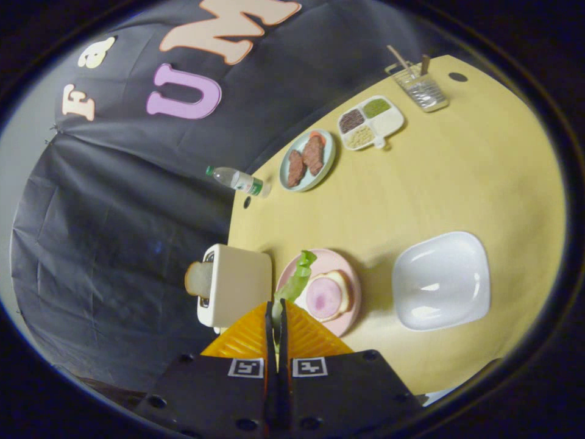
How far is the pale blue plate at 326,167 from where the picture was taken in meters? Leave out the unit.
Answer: 0.440
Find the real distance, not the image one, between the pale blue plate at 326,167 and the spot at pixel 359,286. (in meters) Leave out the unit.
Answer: 0.298
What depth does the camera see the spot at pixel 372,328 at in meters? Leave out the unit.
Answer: 0.249
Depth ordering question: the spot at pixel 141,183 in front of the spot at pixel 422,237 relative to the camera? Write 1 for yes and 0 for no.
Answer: 0
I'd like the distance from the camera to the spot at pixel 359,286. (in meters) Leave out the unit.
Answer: 0.285
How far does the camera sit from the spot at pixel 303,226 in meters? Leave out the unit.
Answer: 0.472
